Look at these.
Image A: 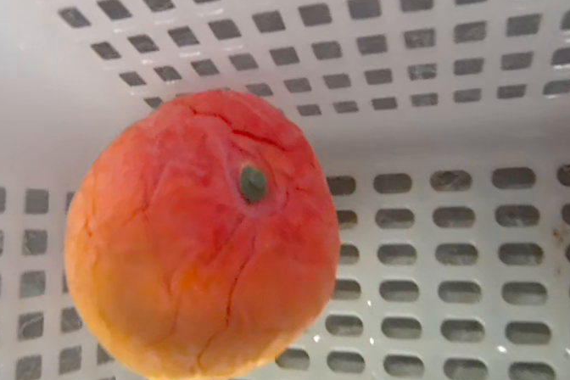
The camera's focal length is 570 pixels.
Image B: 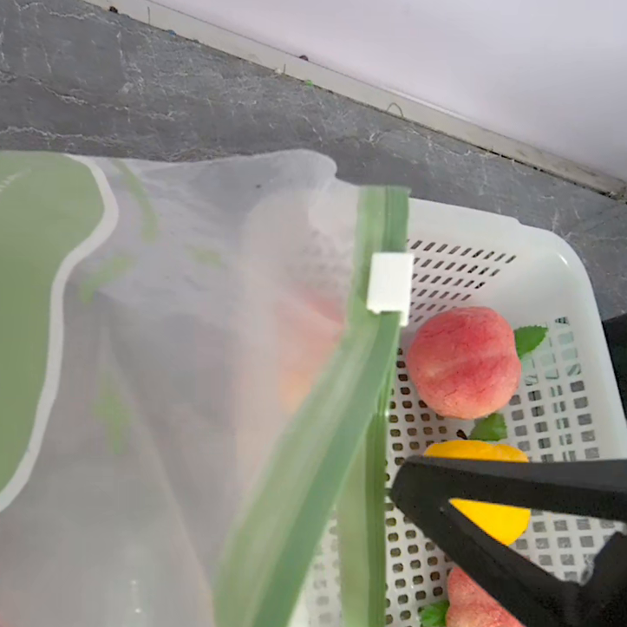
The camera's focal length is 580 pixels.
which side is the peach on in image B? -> right
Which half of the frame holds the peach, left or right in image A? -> left
